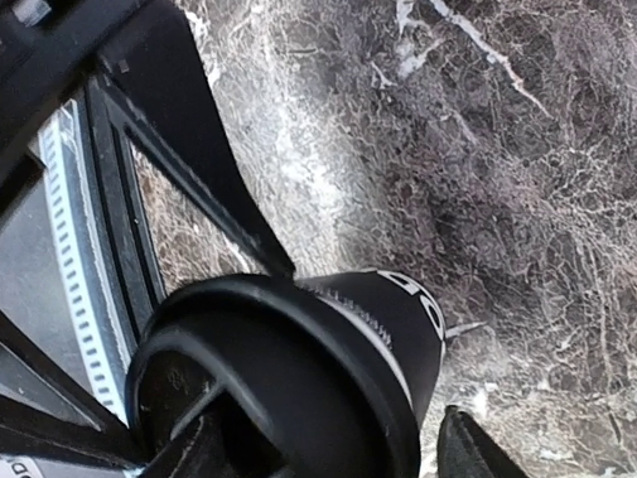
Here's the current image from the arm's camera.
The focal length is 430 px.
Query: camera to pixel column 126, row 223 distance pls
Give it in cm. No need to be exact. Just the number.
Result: 29
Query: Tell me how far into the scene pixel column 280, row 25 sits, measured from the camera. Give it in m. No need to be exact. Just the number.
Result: 0.22
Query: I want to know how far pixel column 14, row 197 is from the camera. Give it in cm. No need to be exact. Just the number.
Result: 10
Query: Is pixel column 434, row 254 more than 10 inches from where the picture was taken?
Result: Nope.
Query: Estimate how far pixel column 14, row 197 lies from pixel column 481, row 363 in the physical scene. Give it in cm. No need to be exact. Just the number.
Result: 19
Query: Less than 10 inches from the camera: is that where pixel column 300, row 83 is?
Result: Yep.
